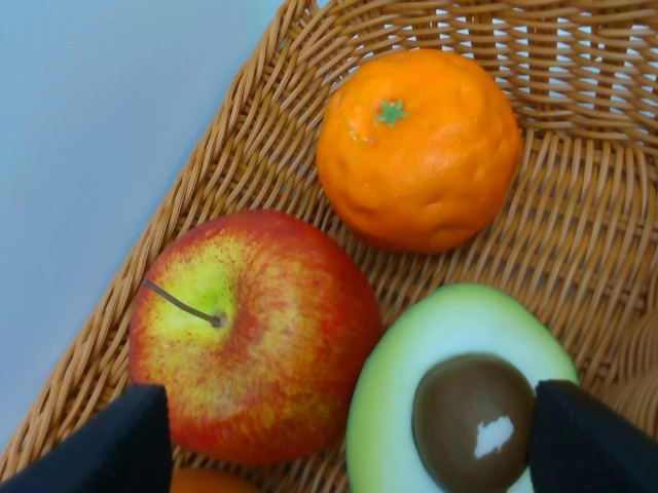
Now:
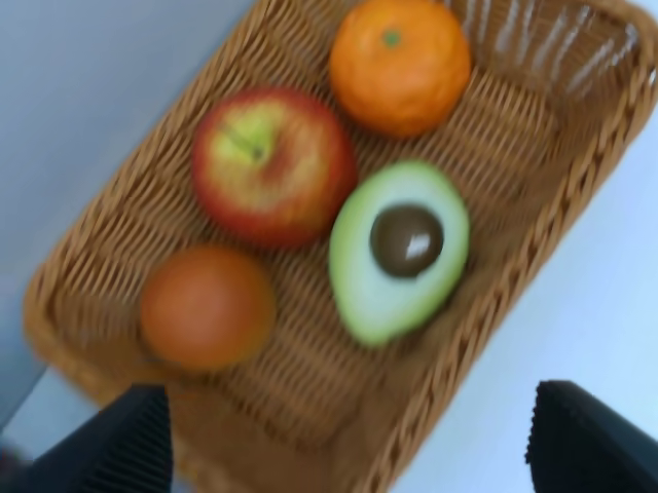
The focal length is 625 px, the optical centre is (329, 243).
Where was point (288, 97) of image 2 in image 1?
[248, 227]
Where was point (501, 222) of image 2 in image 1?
[630, 353]
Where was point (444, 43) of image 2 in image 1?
[467, 102]
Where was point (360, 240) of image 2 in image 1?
[396, 433]
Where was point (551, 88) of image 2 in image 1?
[648, 133]
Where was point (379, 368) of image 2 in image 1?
out of view
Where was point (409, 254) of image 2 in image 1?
[481, 447]
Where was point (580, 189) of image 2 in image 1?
out of view
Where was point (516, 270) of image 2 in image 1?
out of view
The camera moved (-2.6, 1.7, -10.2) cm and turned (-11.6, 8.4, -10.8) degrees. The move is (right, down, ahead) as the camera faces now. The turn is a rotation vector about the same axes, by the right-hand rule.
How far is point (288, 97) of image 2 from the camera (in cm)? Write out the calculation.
Same point in image 1: (248, 227)
Lens distortion: small
With the camera's turn undone = (248, 227) rotated by (11.6, -8.4, 10.8) degrees = (166, 71)
Shift in x = 166 - 288 = -122 px
Pixels from centre = 166 - 329 = -163 px
Depth = (focal length * move right - pixels from centre * move ahead) / shift = (625 * (-2.6) - (-163) * (-10.2)) / (-122) = (-1625 - 1662.6) / (-122) = -3287.6 / (-122) = 26.9 cm
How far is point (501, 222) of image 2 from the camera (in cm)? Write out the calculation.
Same point in image 1: (630, 353)
Lens distortion: small
With the camera's turn undone = (630, 353) rotated by (11.6, -8.4, 10.8) degrees = (507, 265)
Shift in y = 265 - 222 = 43 px
Pixels from centre = 265 - 243 = 22 px
Depth = (focal length * move down - pixels from centre * move ahead) / shift = (625 * 1.7 - 22 * (-10.2)) / 43 = (1062.5 - (-224.4)) / 43 = 1286.9 / 43 = 29.9 cm
